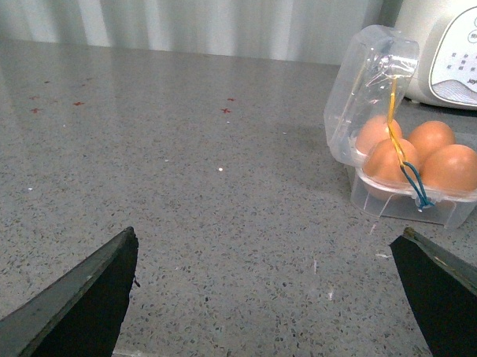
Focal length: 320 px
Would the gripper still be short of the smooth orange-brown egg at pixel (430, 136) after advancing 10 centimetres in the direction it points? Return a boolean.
True

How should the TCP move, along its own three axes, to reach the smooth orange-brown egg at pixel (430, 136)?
16.6 centimetres right, 4.3 centimetres down, 18.2 centimetres forward.

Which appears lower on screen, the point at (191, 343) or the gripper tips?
The point at (191, 343).

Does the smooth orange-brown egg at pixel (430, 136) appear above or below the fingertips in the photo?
Above.

